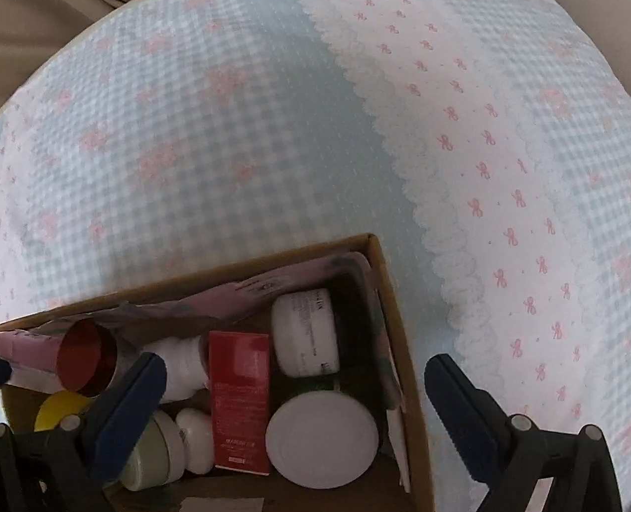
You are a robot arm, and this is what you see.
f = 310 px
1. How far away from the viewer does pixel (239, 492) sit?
Estimated at 165 mm.
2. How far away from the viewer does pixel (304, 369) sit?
Estimated at 168 mm.
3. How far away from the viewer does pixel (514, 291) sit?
Estimated at 208 mm.
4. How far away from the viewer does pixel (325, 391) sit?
Estimated at 162 mm.
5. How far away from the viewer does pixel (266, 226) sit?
Estimated at 232 mm.
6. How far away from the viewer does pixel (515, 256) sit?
Estimated at 212 mm.
